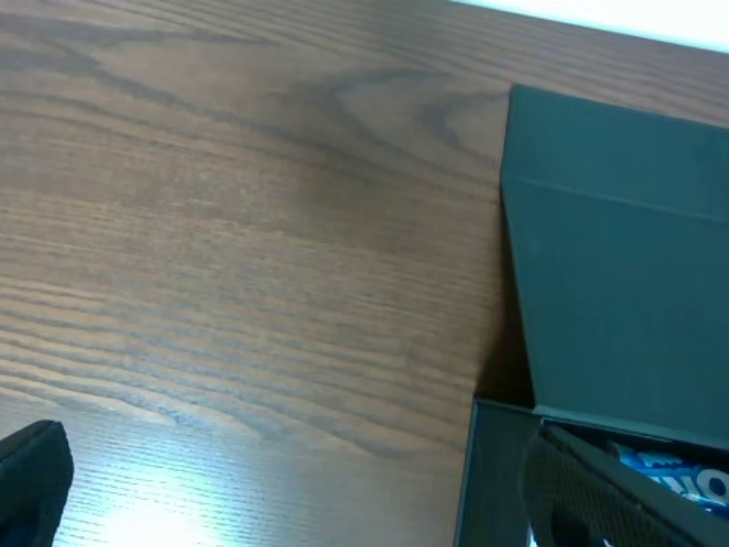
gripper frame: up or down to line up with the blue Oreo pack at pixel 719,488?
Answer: You'd move down.
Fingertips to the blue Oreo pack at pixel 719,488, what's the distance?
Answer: That's about 35 centimetres.
